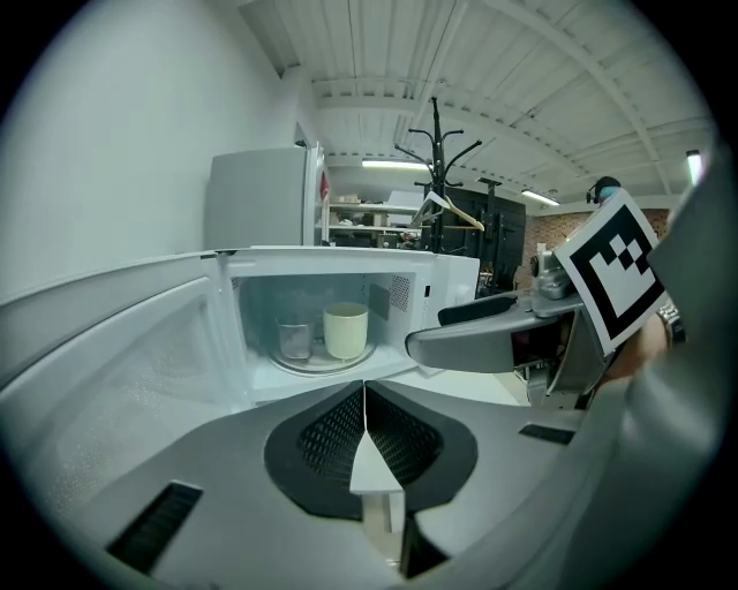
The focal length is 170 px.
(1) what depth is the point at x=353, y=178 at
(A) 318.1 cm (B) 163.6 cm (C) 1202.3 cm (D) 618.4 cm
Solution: (A)
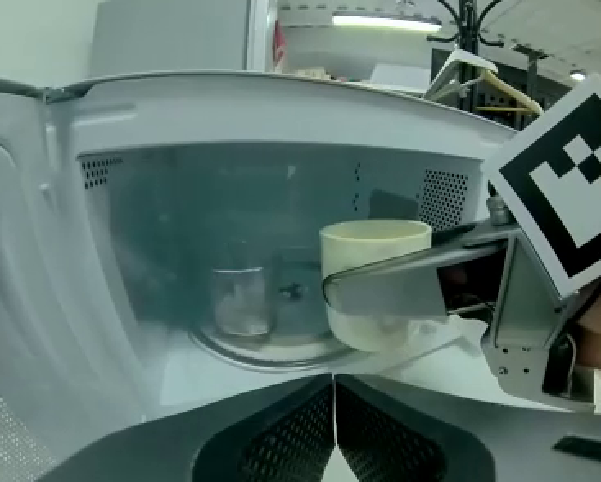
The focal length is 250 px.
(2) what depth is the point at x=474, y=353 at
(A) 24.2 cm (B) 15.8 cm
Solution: (A)
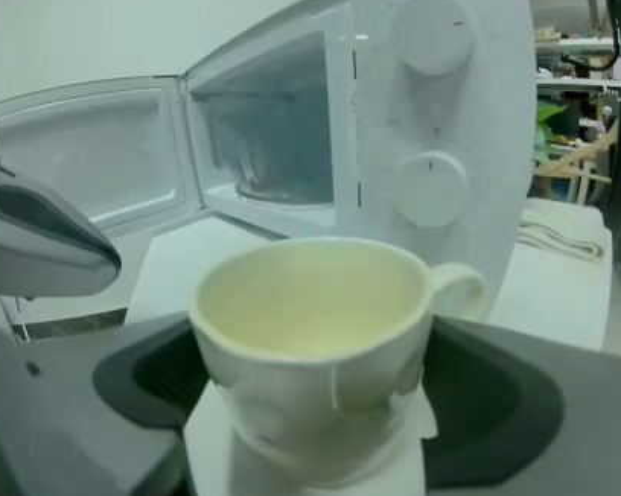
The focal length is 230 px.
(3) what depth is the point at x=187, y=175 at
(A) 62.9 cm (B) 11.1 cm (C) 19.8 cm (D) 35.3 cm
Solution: (D)
